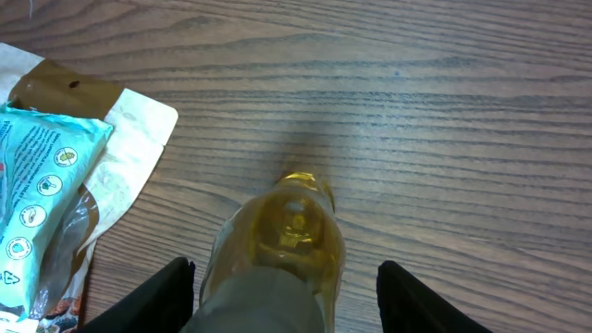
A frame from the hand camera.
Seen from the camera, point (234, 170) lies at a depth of 0.217 meters.
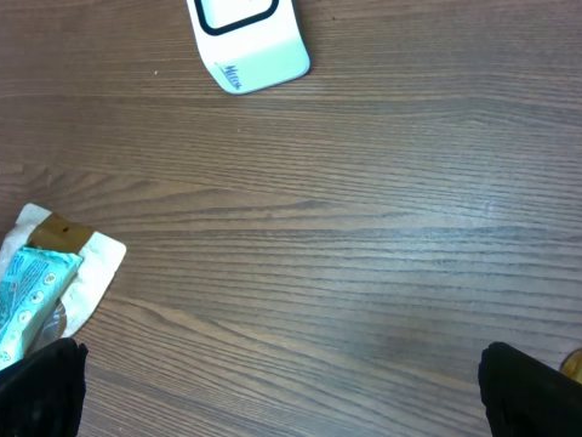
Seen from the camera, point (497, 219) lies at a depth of 0.298 meters.
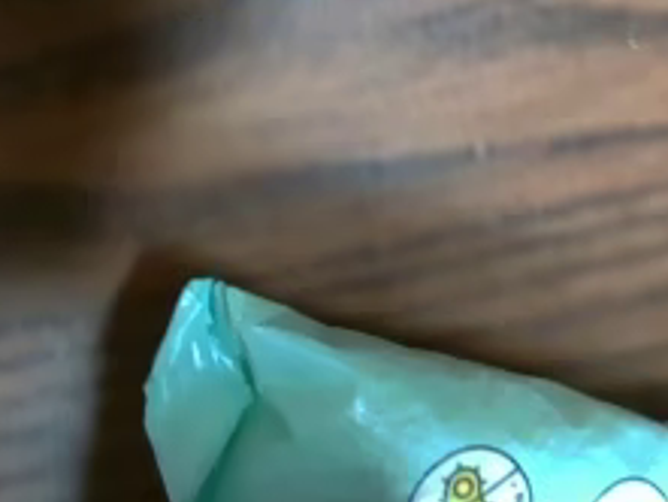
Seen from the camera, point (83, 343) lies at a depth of 0.104 meters.
